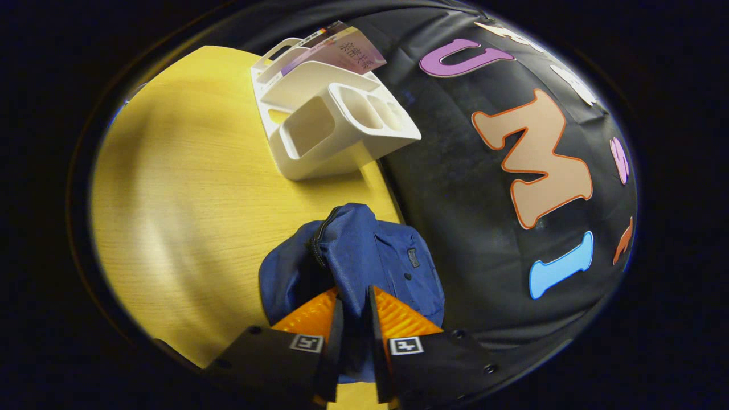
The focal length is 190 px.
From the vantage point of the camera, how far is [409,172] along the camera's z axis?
497mm

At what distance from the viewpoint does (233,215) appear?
0.466 feet

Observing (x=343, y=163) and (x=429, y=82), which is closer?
(x=343, y=163)

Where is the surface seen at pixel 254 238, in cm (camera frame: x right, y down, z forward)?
(-10.7, 3.2, 15.4)

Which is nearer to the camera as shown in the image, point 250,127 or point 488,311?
point 250,127

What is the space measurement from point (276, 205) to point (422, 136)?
430 millimetres

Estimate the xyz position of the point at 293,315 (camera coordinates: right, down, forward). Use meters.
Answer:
(-0.042, 0.070, 0.085)

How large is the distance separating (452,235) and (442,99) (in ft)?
1.400

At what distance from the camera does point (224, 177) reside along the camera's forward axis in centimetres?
14.3

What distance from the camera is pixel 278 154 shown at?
7.95 inches

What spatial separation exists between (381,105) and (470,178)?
28.6cm

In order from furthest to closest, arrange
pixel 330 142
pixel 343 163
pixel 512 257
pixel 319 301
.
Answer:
pixel 512 257
pixel 343 163
pixel 330 142
pixel 319 301

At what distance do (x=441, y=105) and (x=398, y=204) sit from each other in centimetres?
36.0

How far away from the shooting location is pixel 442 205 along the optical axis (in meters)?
0.449

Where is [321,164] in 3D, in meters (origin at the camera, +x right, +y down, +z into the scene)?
(-0.052, -0.063, 0.210)

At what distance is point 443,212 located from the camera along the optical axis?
0.448 meters

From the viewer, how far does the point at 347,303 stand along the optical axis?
10.9cm

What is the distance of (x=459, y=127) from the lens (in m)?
0.374

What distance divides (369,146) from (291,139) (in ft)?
0.330

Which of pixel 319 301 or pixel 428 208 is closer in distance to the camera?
pixel 319 301

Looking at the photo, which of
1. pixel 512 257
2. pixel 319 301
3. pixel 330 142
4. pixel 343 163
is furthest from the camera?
pixel 512 257

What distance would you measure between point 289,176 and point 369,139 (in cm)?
11.2

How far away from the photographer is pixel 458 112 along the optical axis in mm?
364
